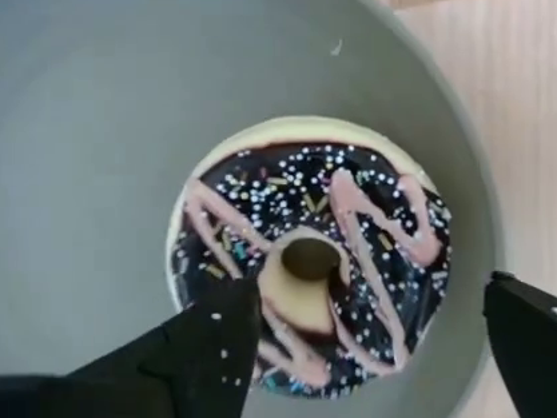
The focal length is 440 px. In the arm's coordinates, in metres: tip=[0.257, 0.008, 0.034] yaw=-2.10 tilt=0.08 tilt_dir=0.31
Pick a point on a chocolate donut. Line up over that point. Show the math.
Chocolate donut: pixel (311, 213)
Spot straight below the gripper: (372, 285)
Error right in the picture ≈ -0.015 m
Error up in the picture ≈ 0.019 m
Picture right, in the arm's axes = (cos(yaw), sin(yaw)) = (cos(-2.10), sin(-2.10)) = (-0.505, -0.863)
Picture up, in the arm's axes = (-sin(yaw), cos(yaw)) = (0.863, -0.505)
Move = error right × picture right + error up × picture up = -0.015 × (-0.505, -0.863) + 0.019 × (0.863, -0.505) = (0.024, 0.003) m
New position = tip + move = (0.257, 0.008) + (0.024, 0.003) = (0.281, 0.011) m
Length of the move = √(0.024² + 0.003²) = 0.024 m
Lined up before the move (within 0.02 m)? 0.024 ≥ 0.02, so no
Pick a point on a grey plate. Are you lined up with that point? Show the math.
Grey plate: pixel (83, 74)
Spot straight below the gripper: (372, 285)
Error right in the picture ≈ -0.084 m
Error up in the picture ≈ 0.051 m
Picture right, in the arm's axes = (cos(yaw), sin(yaw)) = (cos(-2.10), sin(-2.10)) = (-0.505, -0.863)
Picture up, in the arm's axes = (-sin(yaw), cos(yaw)) = (0.863, -0.505)
Move = error right × picture right + error up × picture up = -0.084 × (-0.505, -0.863) + 0.051 × (0.863, -0.505) = (0.086, 0.047) m
New position = tip + move = (0.257, 0.008) + (0.086, 0.047) = (0.343, 0.055) m
Length of the move = √(0.086² + 0.047²) = 0.098 m
Lined up (within 0.02 m)? 0.098 ≥ 0.02, so no
